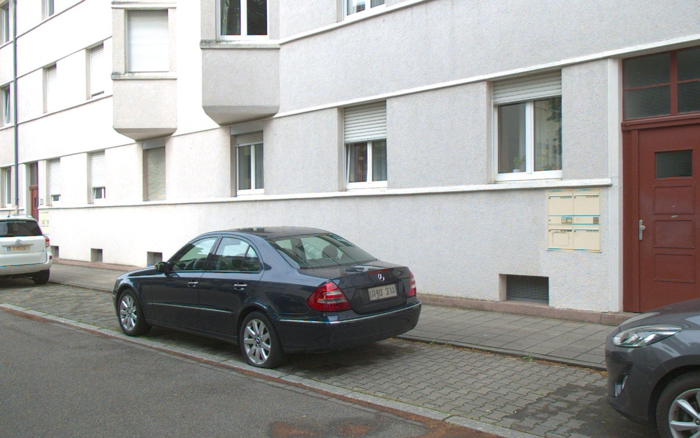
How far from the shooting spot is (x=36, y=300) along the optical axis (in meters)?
13.2

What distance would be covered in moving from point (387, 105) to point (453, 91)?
1370 mm

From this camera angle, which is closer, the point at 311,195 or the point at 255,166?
the point at 311,195

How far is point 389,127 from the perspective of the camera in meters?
10.8

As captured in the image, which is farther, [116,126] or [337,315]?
[116,126]

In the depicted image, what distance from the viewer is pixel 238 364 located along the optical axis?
7.07 metres

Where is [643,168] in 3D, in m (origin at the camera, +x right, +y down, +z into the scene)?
(3.83, -0.63, 8.14)

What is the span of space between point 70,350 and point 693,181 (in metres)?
8.05

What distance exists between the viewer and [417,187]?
10466 mm

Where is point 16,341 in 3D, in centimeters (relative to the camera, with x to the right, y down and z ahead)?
(-451, 158, 850)

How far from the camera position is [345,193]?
1156cm

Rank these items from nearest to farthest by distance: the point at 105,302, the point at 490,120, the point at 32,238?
the point at 490,120
the point at 105,302
the point at 32,238

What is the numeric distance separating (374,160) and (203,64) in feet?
13.7

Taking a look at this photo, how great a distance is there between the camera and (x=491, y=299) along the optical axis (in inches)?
372

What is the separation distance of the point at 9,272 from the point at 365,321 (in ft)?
38.0

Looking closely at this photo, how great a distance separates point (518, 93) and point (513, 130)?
2679 mm

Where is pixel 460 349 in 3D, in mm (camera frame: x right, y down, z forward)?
(1323, 1487, 7470)

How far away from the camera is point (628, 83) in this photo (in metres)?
8.25

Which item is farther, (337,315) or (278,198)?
(278,198)

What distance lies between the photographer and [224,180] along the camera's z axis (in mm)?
14206

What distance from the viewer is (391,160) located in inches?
425

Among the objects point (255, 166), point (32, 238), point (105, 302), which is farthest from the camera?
point (32, 238)

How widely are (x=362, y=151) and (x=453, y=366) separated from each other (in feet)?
20.3
